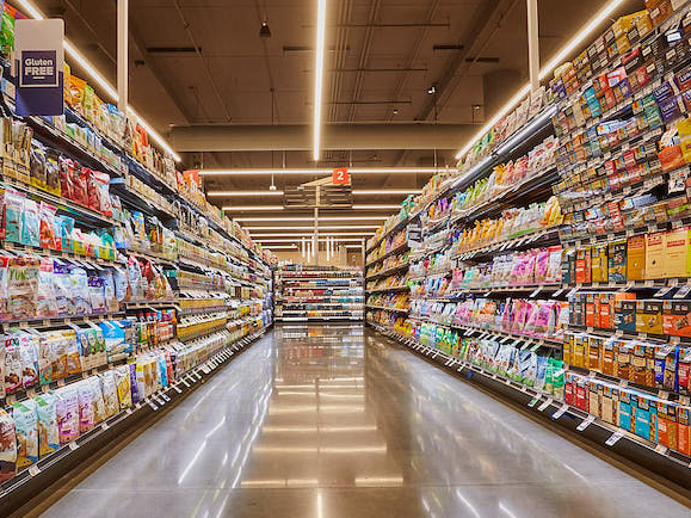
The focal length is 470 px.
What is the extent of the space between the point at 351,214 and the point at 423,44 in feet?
37.6

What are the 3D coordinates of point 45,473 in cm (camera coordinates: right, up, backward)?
(-155, -111, -235)

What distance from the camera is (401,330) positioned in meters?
9.94

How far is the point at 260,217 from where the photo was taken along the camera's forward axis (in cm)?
2220

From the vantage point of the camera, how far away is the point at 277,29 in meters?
8.85

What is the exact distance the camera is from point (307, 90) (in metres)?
11.3

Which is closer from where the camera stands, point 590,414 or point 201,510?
point 201,510

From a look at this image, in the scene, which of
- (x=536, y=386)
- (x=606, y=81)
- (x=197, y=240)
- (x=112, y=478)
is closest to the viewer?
(x=112, y=478)

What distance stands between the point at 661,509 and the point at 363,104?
11369mm

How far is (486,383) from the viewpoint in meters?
5.10

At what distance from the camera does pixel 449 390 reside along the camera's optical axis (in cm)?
520

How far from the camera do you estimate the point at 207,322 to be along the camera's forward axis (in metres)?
6.14

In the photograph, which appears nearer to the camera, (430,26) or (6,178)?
(6,178)

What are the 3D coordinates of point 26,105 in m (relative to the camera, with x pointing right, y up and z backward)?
(-1.62, 0.77, -2.44)

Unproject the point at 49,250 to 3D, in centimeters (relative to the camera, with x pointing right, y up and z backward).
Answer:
(-168, 4, -266)

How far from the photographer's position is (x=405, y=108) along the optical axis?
12584mm

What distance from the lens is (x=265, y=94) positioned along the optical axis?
11628 mm

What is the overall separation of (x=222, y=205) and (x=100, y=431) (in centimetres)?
1897

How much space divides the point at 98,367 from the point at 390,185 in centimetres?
1866

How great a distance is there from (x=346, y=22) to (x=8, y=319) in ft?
26.1

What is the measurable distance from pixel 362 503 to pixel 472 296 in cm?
403

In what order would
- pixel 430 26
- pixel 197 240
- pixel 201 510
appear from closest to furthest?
1. pixel 201 510
2. pixel 197 240
3. pixel 430 26
